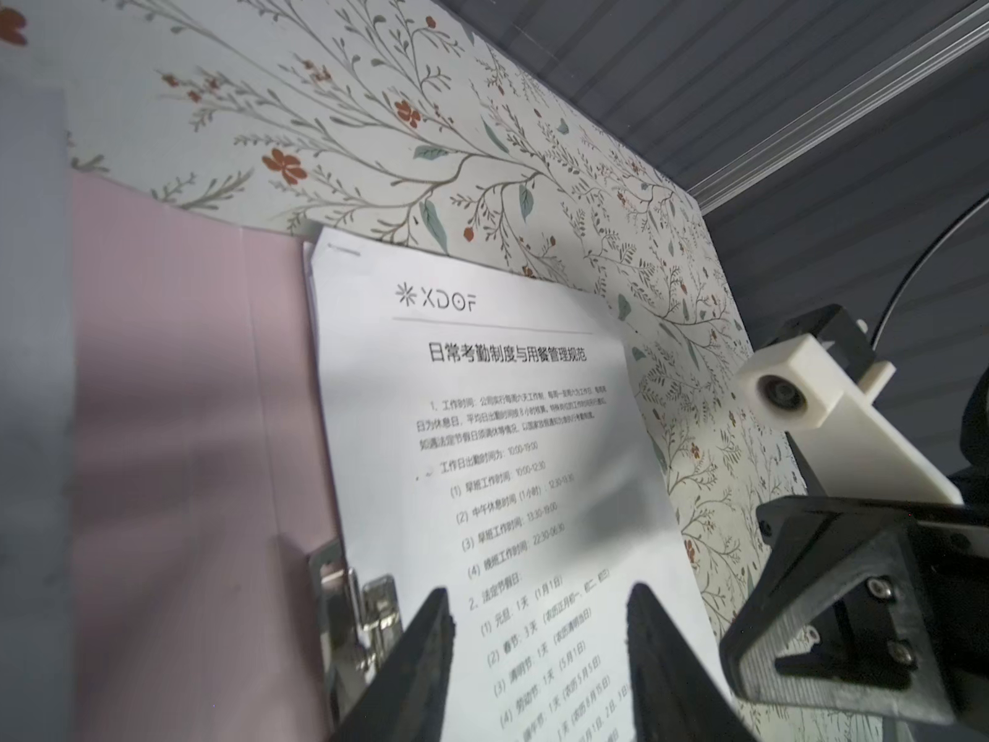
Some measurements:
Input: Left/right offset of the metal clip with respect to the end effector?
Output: left: 0.054 metres
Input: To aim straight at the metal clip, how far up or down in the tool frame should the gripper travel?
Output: down: 0.032 metres
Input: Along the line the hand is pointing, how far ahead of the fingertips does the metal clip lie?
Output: 0.023 metres
